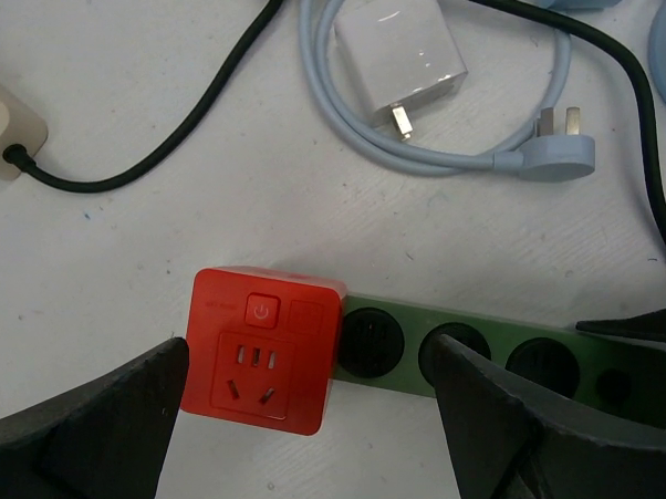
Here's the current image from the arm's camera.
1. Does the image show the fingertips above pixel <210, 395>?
Yes
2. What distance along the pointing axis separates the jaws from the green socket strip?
2 centimeters
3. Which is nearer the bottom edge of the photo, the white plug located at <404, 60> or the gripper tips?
The gripper tips
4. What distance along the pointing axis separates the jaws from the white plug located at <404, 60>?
15 centimeters
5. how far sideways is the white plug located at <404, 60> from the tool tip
5 centimeters right
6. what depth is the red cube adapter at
16 centimeters
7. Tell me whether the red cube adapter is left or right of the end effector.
Left
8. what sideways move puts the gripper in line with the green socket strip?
17 centimeters right
